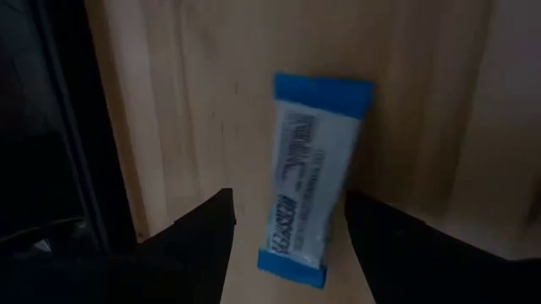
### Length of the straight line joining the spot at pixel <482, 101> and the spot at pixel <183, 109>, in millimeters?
Taking depth into account, the spot at pixel <482, 101> and the spot at pixel <183, 109> are 121 millimeters apart.

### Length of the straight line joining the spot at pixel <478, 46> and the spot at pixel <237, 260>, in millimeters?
Taking depth into account, the spot at pixel <478, 46> and the spot at pixel <237, 260> are 143 millimeters apart.

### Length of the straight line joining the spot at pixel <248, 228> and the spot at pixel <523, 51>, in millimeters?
Taking depth into account, the spot at pixel <248, 228> and the spot at pixel <523, 51> are 125 millimeters apart.

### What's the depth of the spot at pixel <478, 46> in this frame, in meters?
From the viewpoint of this photo, the spot at pixel <478, 46> is 0.077 meters away.

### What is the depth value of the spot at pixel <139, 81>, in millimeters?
The z-distance from the camera to the spot at pixel <139, 81> is 144 millimeters.

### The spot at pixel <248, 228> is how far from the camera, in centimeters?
From the viewpoint of this photo, the spot at pixel <248, 228> is 14.2 centimeters away.

